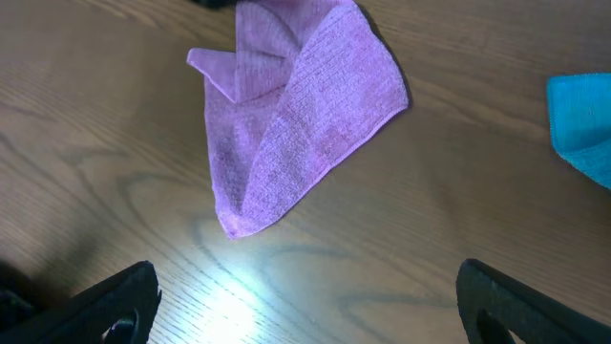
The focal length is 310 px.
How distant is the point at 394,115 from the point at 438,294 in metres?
0.189

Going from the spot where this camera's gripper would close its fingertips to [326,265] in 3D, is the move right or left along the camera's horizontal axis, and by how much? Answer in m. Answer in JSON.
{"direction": "right", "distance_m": 0.025}

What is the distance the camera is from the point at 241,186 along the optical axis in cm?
34.8

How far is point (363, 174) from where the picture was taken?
0.337 metres

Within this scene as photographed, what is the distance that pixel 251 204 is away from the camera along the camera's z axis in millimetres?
325

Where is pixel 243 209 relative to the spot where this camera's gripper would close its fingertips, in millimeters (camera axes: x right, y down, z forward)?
(-61, 6, 230)

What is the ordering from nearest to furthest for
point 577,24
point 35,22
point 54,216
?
point 577,24 → point 54,216 → point 35,22

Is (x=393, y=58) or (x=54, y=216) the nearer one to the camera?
(x=393, y=58)

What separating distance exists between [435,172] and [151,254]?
0.334m

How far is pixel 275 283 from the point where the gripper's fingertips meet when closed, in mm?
249

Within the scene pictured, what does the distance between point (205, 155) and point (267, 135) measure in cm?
8.9

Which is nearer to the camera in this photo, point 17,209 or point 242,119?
point 242,119

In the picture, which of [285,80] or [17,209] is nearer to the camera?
[285,80]

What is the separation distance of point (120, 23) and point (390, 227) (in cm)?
47.6

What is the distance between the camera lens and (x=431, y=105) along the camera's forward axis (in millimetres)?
340

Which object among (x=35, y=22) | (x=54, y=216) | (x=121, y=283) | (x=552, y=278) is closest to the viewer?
(x=121, y=283)

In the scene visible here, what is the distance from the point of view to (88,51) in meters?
0.455

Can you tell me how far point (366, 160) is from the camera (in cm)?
34.0

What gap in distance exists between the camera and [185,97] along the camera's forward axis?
0.403 m

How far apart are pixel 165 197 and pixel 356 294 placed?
24.8cm

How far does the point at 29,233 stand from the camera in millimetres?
403

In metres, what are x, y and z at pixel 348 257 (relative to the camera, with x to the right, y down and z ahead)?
(0.048, 0.090, 0.320)

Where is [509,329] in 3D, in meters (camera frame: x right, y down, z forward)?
(0.049, 0.038, 0.073)

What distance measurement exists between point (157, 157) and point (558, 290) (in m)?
0.450

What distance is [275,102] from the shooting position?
374 millimetres

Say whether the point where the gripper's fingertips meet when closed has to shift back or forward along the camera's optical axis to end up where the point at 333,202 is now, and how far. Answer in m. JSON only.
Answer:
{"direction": "forward", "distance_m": 0.241}

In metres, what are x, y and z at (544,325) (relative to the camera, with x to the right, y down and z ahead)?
(0.049, 0.031, 0.062)
